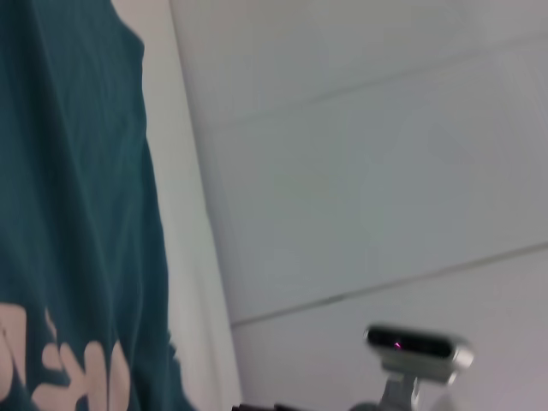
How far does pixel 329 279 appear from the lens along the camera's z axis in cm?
91.2

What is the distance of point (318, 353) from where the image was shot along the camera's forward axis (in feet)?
2.876

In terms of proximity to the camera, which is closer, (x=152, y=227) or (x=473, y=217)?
(x=152, y=227)

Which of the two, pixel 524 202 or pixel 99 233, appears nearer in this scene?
pixel 99 233

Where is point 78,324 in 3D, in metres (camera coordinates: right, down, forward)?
(-0.117, 0.071, 0.324)

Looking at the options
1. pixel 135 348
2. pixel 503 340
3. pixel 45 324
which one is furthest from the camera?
pixel 503 340

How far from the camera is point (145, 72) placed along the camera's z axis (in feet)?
2.386

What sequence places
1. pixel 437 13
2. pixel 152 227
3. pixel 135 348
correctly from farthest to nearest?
pixel 437 13 > pixel 152 227 > pixel 135 348

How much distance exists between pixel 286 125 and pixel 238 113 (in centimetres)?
10.1

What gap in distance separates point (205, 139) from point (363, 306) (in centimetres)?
44.1

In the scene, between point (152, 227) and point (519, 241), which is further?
point (519, 241)

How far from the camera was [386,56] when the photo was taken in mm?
1029

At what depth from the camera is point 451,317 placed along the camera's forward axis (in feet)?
2.839

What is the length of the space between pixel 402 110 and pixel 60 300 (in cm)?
81.3

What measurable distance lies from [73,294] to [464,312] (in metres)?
0.707

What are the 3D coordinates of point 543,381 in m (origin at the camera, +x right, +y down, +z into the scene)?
(0.427, 0.268, 0.817)

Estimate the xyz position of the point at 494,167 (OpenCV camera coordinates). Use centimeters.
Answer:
(40.0, -7.4, 93.2)

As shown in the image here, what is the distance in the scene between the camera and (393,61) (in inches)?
40.31

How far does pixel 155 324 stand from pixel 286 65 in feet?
2.463

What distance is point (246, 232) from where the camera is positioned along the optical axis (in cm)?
95.9

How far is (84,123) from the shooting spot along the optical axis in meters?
0.430

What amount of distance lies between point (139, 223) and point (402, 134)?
0.623 meters

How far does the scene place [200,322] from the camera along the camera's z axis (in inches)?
25.93
